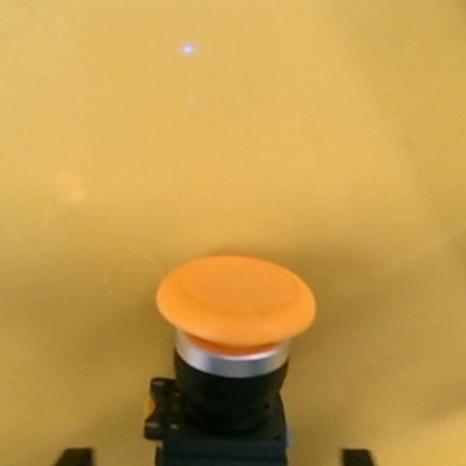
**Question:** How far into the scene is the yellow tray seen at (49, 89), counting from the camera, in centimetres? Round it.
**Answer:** About 15 centimetres.

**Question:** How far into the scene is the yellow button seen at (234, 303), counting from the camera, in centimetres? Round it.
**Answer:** About 15 centimetres.

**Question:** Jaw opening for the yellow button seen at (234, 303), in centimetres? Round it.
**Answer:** It's about 4 centimetres across.

